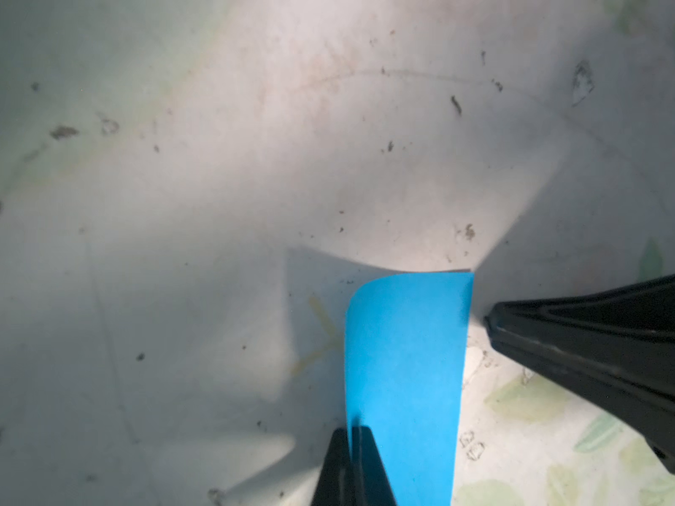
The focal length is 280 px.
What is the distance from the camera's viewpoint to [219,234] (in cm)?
7.5

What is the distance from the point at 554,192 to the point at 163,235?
0.401 ft

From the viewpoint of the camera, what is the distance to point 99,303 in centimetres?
7.2

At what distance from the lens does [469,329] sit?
0.318 feet

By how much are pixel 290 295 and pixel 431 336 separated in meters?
0.05

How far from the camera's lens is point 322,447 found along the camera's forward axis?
90mm

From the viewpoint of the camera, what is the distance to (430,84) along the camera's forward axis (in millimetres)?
82

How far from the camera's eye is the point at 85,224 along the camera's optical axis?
0.07 metres

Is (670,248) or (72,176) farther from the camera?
(670,248)

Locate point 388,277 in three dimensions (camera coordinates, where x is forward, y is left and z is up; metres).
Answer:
(0.087, -0.016, -0.007)

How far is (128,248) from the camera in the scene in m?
0.07

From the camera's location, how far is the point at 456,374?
98mm

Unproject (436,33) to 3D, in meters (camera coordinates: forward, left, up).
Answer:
(0.080, -0.028, 0.057)

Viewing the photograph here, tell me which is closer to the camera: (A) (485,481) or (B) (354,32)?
(B) (354,32)

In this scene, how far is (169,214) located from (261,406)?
0.06 m

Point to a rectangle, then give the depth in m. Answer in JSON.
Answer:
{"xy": [409, 372], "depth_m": 0.093}

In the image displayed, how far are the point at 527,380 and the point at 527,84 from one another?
101mm

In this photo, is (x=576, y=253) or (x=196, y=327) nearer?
(x=196, y=327)
